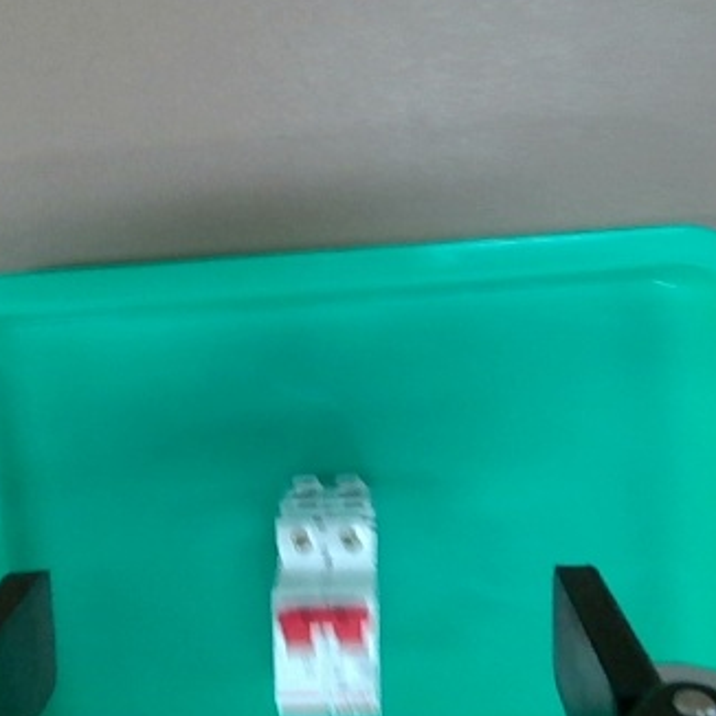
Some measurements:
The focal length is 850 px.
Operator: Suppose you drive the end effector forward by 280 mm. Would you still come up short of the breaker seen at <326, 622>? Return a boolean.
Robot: false
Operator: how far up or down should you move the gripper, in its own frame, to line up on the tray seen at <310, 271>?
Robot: Up 1.7 in.
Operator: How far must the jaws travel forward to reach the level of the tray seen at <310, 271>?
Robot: Approx. 6.0 in.
